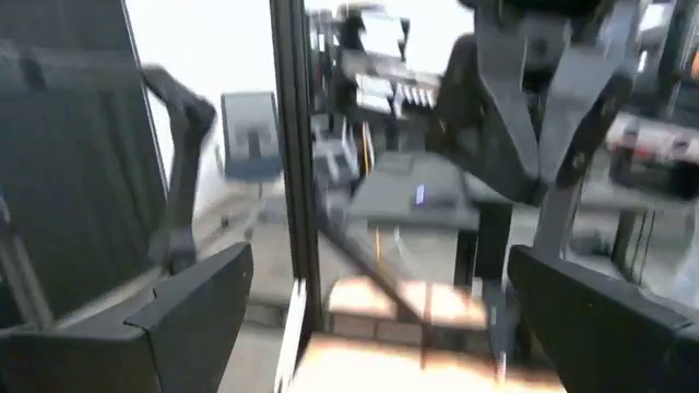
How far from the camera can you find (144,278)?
2.239 metres

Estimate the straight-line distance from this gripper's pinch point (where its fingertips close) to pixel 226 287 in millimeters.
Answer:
48

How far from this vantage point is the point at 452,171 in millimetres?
1269

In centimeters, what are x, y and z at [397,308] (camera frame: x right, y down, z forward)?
(6.7, 18.5, 57.9)

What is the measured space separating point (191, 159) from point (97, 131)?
169.0 cm

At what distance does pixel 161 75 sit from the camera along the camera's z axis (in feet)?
1.828

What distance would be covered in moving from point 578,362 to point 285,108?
450 mm

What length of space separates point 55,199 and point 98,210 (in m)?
0.231

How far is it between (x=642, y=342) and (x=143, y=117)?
251.8 cm

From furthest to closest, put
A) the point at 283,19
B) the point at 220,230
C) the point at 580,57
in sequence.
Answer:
1. the point at 220,230
2. the point at 283,19
3. the point at 580,57

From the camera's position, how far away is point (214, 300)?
0.081m

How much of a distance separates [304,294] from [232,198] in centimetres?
310.3

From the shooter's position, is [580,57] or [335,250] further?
[335,250]

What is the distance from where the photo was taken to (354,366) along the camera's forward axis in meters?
0.545

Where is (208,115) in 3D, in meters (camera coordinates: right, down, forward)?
(-0.255, -0.139, 0.605)

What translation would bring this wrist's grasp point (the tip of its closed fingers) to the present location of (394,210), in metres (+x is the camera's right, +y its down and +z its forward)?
(0.095, 0.020, 0.862)

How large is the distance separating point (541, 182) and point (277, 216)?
3056mm

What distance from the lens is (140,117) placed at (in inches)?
82.85

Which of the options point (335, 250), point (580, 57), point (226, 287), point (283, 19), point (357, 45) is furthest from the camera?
point (335, 250)

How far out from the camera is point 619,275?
215.6 cm

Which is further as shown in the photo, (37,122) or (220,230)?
(220,230)

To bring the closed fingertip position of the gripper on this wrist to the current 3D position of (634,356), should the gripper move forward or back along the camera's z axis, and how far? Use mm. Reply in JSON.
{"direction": "back", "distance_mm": 43}

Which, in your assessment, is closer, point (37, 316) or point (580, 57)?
point (580, 57)

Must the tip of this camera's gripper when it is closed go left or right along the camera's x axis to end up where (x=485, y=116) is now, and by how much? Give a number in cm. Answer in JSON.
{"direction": "right", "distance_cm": 3.8}

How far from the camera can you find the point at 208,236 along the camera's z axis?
2.818 meters

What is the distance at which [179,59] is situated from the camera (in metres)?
2.447

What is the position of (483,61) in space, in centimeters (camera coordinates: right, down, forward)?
(5.1, -5.4, 14.2)
